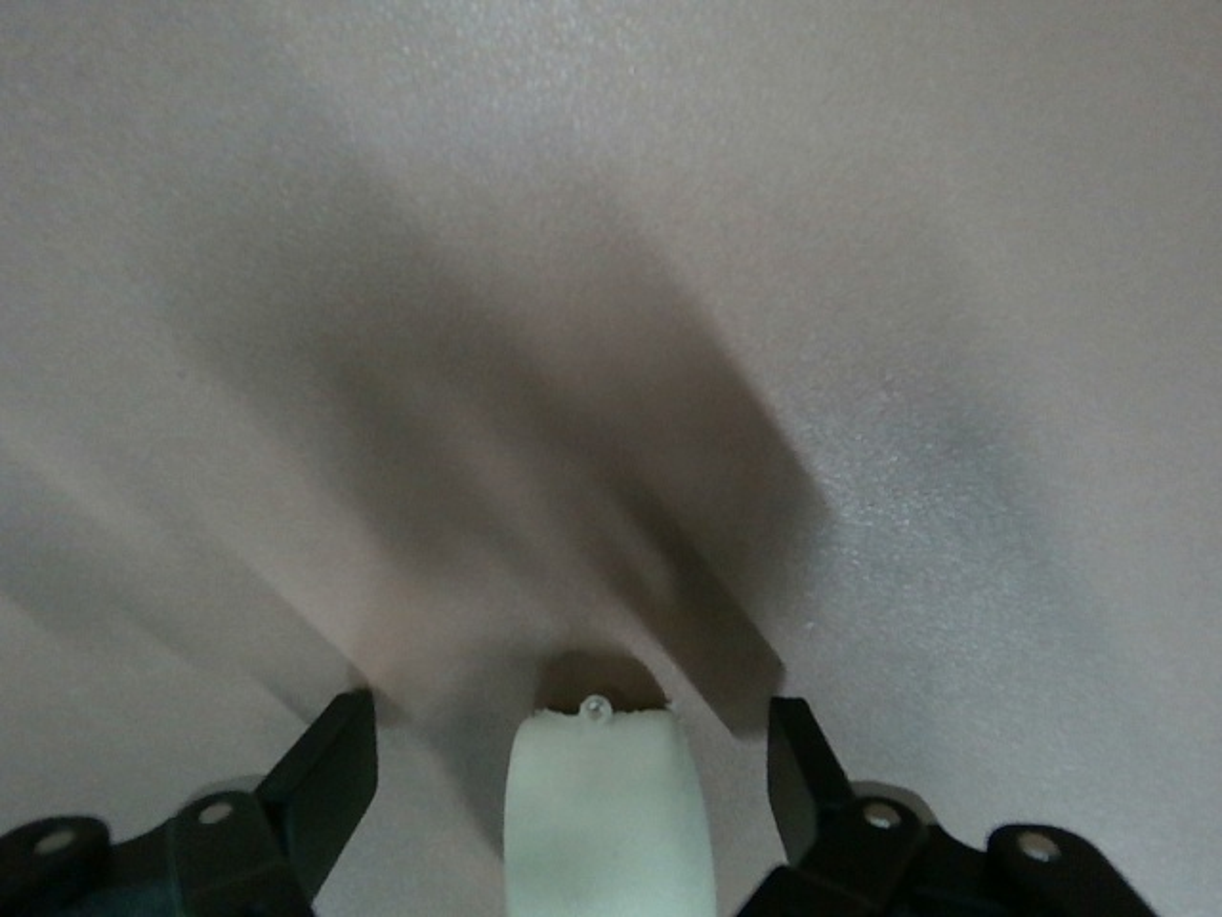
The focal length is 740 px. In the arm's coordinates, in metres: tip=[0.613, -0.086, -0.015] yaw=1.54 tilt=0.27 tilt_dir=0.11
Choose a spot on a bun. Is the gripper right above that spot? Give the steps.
Bun: pixel (596, 812)
Going straight down, the gripper lands at: (570, 746)
Gap right in the image ≈ 0.006 m
Gap up in the image ≈ 0.013 m (as if seen from straight overhead; perspective puts the point's pixel below the landing spot)
Image right, in the arm's axes = (cos(yaw), sin(yaw)) = (cos(1.54), sin(1.54)) = (0.031, 1.000)
Image up, in the arm's axes = (-sin(yaw), cos(yaw)) = (-1.000, 0.031)
Move = gap right · image right + gap up · image up = 0.006 · (0.031, 1.000) + 0.013 · (-1.000, 0.031) = (-0.013, 0.006) m
New position = tip + move = (0.613, -0.086) + (-0.013, 0.006) = (0.600, -0.080) m
Length of the move = √((-0.013)² + 0.006²) = 0.014 m
Lined up (within 0.02 m)? 0.014 < 0.02, so yes
